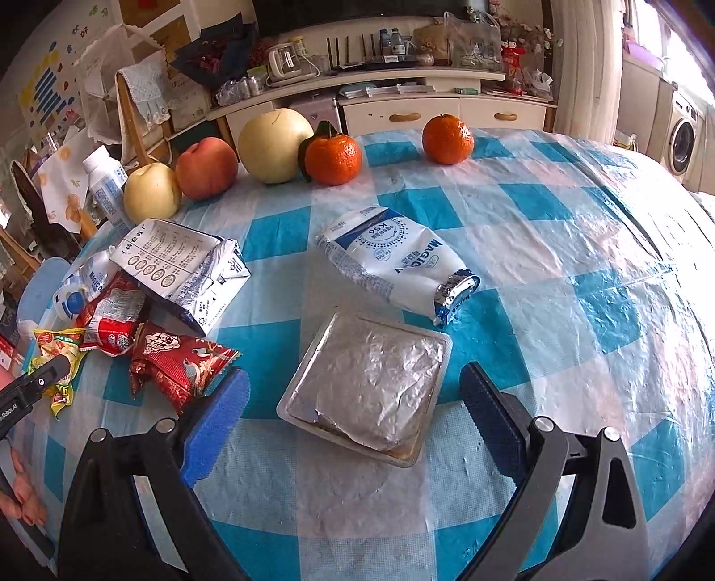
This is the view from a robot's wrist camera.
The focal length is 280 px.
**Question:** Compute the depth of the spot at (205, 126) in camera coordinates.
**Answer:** 1065 mm

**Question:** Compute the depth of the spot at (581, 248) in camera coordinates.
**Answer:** 150 mm

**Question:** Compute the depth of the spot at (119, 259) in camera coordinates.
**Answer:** 164 mm

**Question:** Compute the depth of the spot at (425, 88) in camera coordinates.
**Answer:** 992 mm

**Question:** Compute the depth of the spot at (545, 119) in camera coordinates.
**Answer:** 1002 mm

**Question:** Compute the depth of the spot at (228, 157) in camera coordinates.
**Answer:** 262 mm

